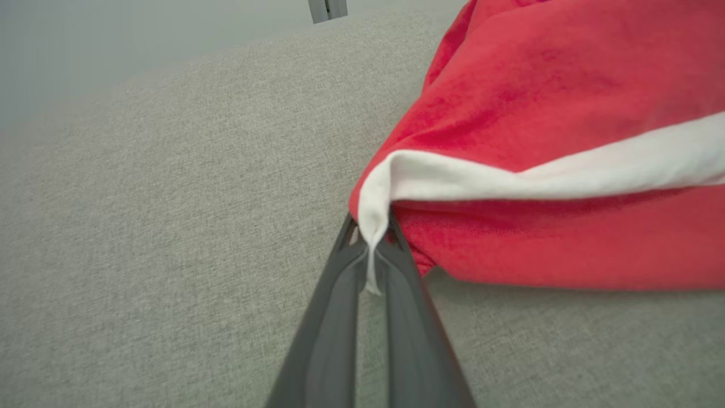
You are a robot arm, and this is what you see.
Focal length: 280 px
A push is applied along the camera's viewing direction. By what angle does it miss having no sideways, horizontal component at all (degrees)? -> 32°.
